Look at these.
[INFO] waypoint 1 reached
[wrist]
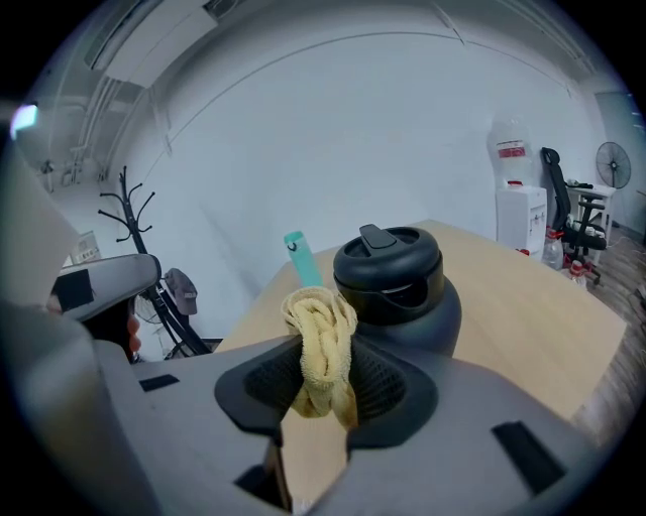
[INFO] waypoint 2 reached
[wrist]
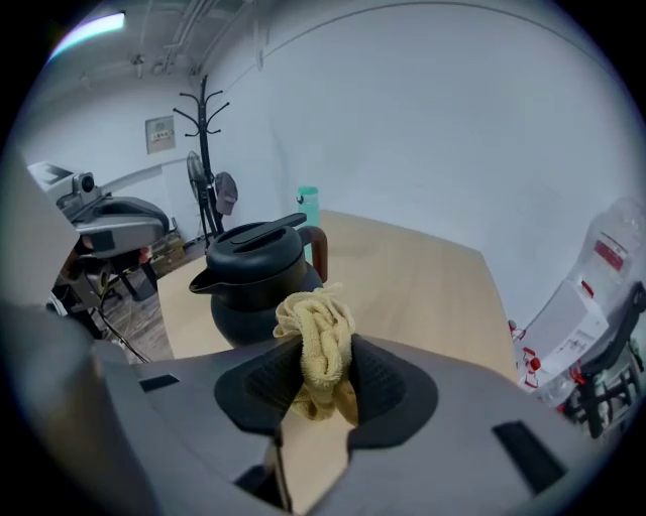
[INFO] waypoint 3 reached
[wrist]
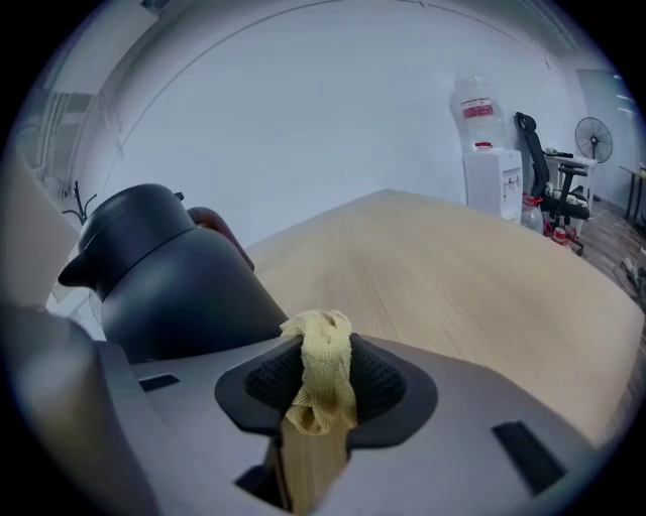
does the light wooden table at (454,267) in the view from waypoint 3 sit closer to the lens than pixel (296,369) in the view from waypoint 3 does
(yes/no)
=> no
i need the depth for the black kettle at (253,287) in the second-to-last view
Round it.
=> It's roughly 11 centimeters from the lens.
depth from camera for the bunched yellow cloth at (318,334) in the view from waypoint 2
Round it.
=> 10 centimeters or so.
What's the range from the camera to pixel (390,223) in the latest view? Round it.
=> I'd say 40 centimeters.
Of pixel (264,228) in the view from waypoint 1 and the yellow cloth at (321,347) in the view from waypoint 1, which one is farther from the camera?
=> Pixel (264,228) in the view from waypoint 1 is the more distant one.
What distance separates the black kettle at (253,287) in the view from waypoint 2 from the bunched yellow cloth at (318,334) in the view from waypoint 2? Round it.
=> 6 centimeters
